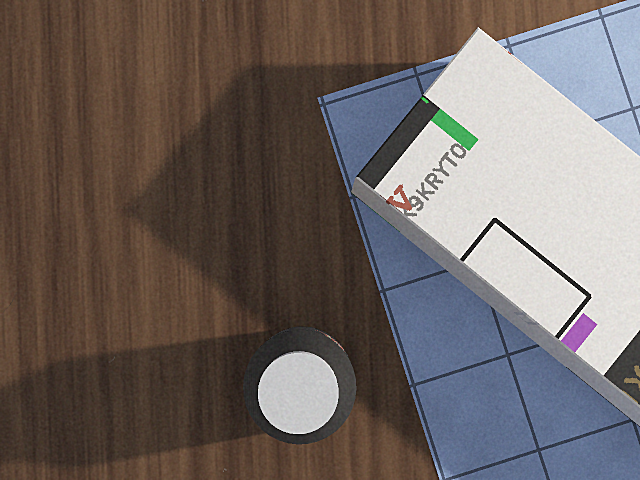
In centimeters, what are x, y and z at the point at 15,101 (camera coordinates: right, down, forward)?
(-14.1, -6.4, 50.1)

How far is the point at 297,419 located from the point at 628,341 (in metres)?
0.136

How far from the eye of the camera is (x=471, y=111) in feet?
1.425

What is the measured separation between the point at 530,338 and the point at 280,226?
0.125m

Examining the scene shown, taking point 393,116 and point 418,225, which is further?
point 393,116

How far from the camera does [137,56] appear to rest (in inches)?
19.75

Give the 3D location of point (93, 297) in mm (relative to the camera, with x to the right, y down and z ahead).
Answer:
(-104, 26, 496)

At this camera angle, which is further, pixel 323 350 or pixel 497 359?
pixel 497 359

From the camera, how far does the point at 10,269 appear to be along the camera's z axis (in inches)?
19.54

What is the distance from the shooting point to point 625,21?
50.2 centimetres

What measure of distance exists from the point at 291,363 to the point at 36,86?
0.637 ft

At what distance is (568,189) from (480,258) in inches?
1.76

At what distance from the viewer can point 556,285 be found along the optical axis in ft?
1.413

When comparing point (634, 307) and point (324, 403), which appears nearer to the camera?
point (324, 403)

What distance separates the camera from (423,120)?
434 mm

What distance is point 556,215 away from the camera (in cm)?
43.2

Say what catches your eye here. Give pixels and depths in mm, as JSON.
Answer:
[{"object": "bottle", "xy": [300, 385], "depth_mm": 403}]

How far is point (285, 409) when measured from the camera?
0.402 metres
